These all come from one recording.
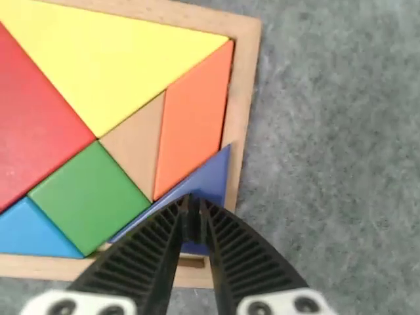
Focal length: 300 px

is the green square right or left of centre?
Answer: left
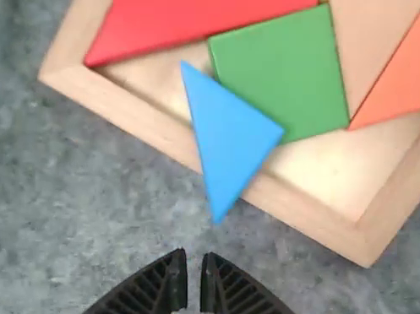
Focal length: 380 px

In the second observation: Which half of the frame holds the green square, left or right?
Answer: right
